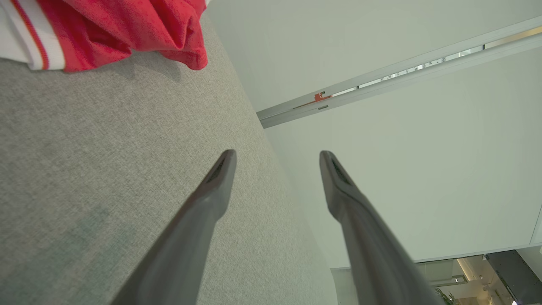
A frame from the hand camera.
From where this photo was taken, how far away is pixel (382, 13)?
roughly 0.559 metres
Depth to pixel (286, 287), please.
roughly 0.343 metres
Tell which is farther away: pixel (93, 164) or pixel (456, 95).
pixel (456, 95)
